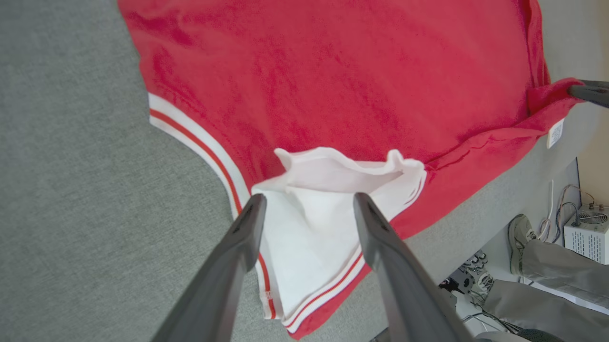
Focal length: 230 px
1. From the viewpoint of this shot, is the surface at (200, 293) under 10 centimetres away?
yep
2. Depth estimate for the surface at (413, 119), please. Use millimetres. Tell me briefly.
Along the camera's viewing axis, the surface at (413, 119) is 203 millimetres out.
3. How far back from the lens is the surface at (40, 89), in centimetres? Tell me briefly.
Looking through the camera, the surface at (40, 89) is about 11.6 centimetres away.
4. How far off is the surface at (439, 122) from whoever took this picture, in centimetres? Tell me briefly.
Looking through the camera, the surface at (439, 122) is about 21.6 centimetres away.
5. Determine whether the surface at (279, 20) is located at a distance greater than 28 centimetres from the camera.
nope
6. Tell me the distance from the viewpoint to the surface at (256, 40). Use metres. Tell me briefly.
The camera sees the surface at (256, 40) at a depth of 0.153 metres.
